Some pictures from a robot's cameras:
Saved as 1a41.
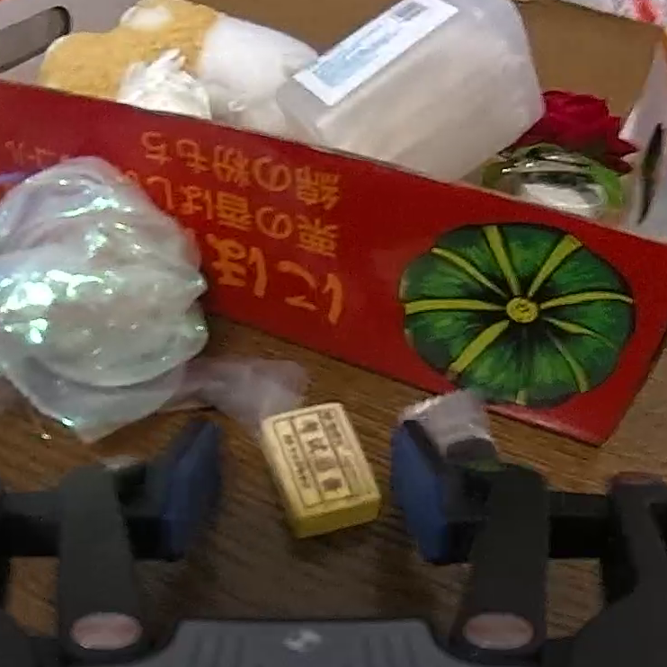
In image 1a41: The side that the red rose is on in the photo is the right.
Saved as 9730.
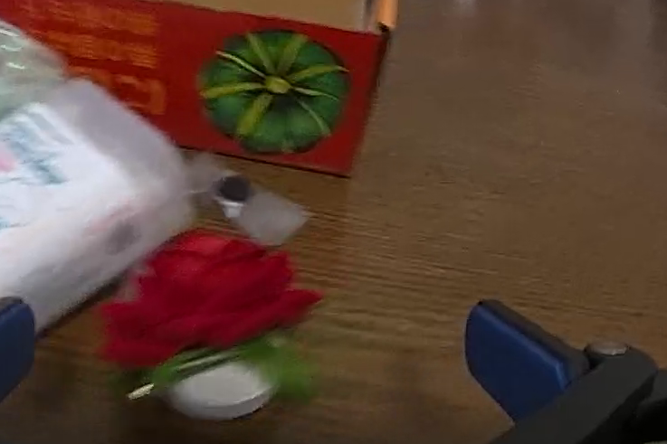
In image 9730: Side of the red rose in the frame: left.
